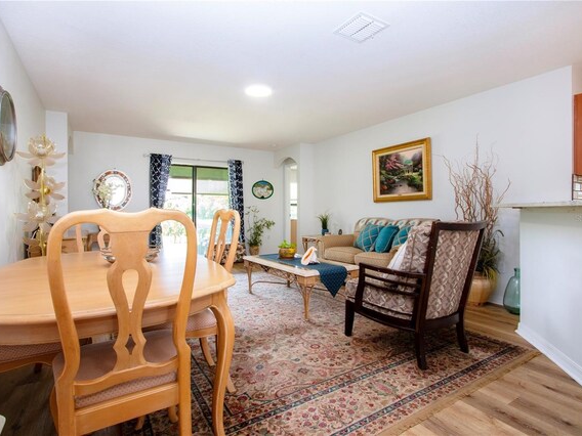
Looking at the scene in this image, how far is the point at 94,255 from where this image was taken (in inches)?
86.0

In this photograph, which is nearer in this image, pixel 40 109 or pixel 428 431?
pixel 428 431

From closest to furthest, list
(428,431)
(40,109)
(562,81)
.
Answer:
(428,431) → (562,81) → (40,109)

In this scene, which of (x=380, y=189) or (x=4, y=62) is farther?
(x=380, y=189)

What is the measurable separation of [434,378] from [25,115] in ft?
13.3

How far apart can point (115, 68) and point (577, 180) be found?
4494 millimetres

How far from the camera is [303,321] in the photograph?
2.91 m

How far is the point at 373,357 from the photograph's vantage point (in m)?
2.20

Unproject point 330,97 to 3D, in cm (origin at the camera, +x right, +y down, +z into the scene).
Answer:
(46, -143, 374)

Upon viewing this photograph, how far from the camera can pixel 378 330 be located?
106 inches

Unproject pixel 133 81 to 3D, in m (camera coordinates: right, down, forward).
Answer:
(-1.62, -1.41, 3.20)

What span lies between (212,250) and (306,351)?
1009 millimetres

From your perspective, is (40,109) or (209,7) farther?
(40,109)

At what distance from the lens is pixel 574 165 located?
9.87 feet

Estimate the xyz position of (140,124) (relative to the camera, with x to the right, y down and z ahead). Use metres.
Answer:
(-2.29, -1.43, 4.72)

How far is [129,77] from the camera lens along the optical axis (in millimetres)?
3101

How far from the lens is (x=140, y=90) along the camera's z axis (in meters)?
3.44

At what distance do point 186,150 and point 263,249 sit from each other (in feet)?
8.28

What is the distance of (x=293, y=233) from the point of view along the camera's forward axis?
737 cm

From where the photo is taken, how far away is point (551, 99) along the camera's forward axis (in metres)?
3.15

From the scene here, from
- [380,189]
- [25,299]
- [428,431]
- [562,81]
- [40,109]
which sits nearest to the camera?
[25,299]

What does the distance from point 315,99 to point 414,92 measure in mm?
1139

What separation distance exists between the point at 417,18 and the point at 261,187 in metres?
4.77
